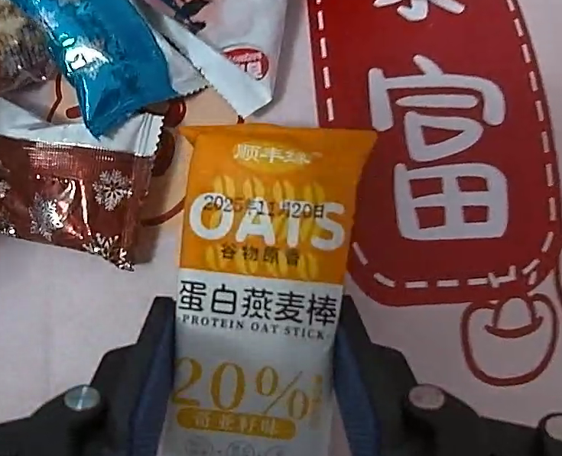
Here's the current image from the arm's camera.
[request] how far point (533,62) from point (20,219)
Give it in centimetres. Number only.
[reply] 21.2
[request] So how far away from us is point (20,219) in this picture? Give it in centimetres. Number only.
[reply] 14.8
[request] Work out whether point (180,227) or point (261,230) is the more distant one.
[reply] point (180,227)
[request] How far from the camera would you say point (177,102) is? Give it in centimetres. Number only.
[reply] 16.5
